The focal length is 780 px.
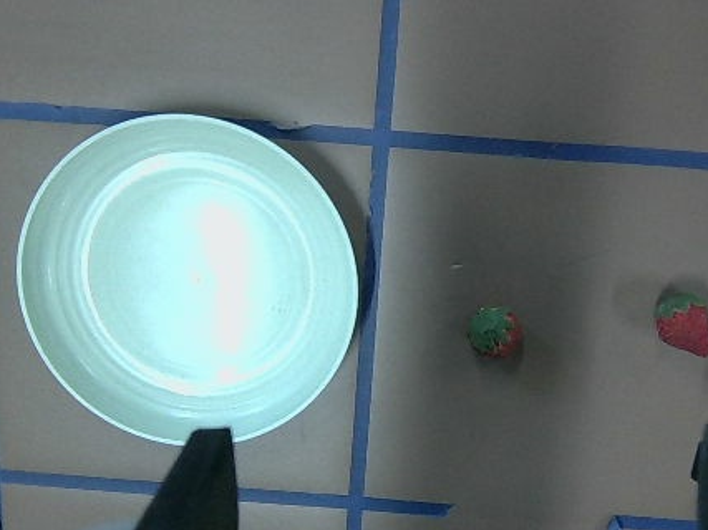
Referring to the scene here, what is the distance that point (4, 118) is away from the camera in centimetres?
46.4

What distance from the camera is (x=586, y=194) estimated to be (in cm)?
44.4

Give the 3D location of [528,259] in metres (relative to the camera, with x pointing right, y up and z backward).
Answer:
(0.104, 0.003, -0.456)

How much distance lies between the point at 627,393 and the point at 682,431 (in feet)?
0.144

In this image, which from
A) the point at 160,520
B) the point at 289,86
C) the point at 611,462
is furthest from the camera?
the point at 611,462

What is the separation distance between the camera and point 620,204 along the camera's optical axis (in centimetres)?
44.4

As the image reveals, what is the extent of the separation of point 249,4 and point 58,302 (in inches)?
8.12

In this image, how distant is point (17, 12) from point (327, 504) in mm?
349

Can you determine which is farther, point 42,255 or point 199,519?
point 42,255

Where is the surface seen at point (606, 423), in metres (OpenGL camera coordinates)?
(0.158, -0.100, -0.477)

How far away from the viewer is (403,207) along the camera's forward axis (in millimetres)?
455

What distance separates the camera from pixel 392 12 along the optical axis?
0.430 metres

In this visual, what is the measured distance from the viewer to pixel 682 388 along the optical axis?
1.534 feet

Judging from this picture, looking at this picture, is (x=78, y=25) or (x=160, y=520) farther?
(x=78, y=25)

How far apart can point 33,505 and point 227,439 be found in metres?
0.444

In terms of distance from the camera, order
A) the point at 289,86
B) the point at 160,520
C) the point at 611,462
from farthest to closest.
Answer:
the point at 611,462 → the point at 289,86 → the point at 160,520

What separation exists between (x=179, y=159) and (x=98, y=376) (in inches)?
5.59

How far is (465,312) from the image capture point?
1.534 feet

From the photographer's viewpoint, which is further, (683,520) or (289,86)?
(683,520)

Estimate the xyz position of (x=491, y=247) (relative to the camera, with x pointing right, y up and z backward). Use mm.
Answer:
(82, 10, -456)

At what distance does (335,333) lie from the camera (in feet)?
1.502

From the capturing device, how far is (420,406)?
48.5cm

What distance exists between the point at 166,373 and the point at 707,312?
12.75 inches
